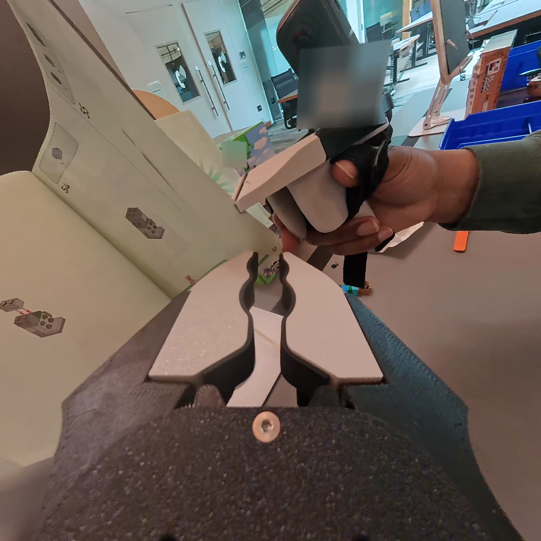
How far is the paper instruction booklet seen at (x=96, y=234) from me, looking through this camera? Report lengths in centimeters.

roughly 22 centimeters

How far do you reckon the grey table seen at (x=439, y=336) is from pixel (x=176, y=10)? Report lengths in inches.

roughly 235 inches

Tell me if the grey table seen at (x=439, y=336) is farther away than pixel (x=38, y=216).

yes

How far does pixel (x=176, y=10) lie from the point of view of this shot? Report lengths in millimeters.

roughly 3819 millimeters

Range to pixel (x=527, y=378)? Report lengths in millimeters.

roughly 243 millimeters

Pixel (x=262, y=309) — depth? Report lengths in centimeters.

roughly 44 centimeters

